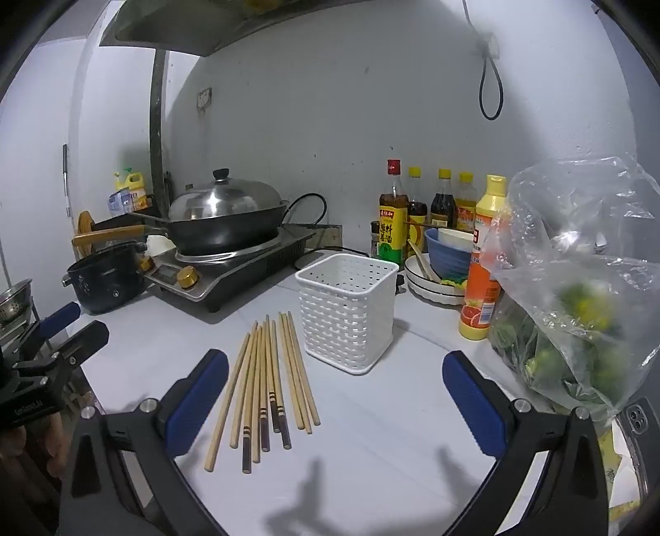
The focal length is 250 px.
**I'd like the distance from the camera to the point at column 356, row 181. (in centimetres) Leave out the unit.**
67.0

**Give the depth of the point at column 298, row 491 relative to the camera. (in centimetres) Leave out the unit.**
15.8

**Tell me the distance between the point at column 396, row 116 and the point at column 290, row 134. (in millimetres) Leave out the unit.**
331

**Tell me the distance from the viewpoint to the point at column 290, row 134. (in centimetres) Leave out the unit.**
69.1

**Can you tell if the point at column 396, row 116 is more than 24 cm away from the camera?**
yep

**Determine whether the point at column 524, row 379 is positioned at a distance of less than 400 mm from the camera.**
yep

